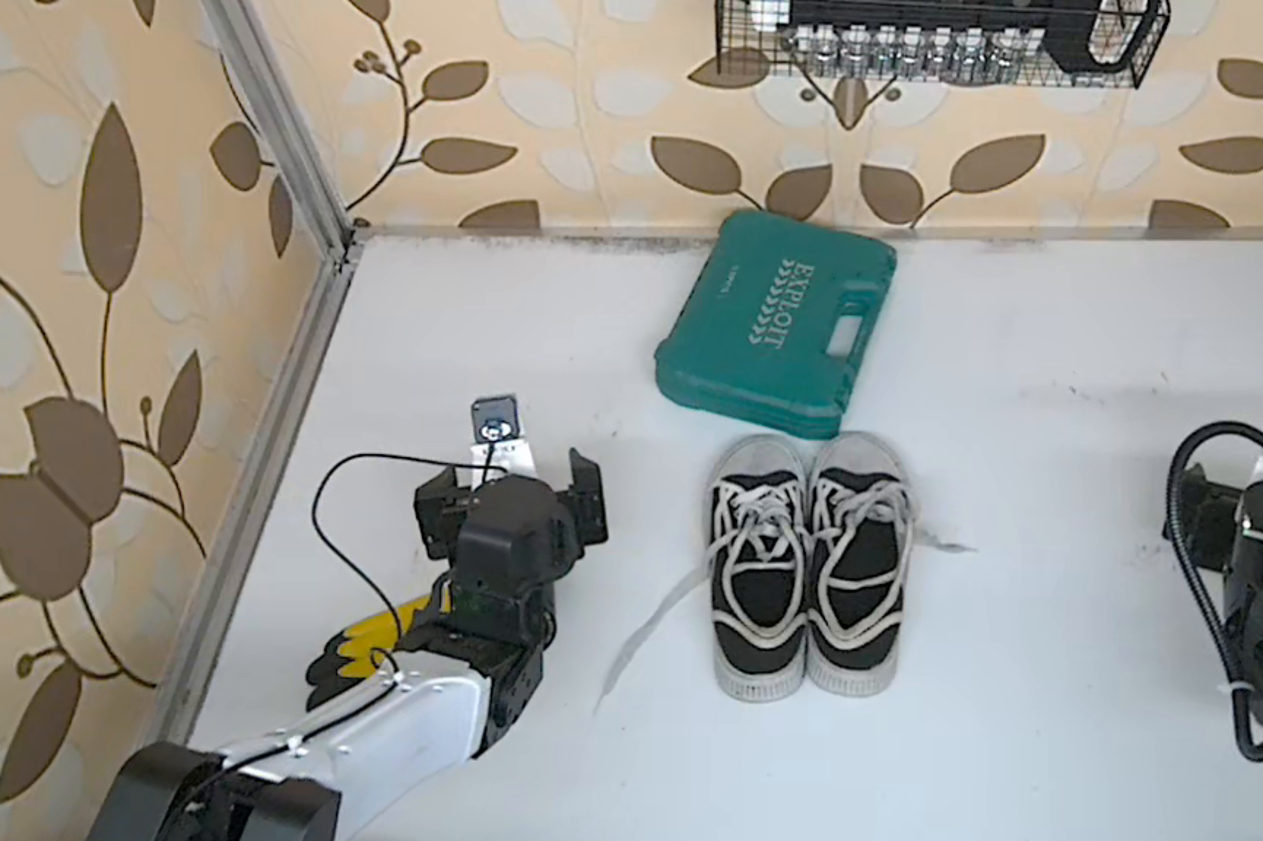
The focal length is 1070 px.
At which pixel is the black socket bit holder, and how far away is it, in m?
(1088, 2), 0.856 m
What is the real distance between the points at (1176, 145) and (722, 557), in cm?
67.4
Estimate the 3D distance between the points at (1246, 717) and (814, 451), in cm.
45.7
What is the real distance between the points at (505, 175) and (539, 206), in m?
0.062
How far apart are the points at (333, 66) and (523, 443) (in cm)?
54.4
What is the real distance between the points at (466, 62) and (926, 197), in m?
0.520
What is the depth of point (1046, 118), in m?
1.143
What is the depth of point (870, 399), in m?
1.107
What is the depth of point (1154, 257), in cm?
123.2
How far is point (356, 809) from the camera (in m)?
0.513
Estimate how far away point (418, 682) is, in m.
0.604
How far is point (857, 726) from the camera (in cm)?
87.4
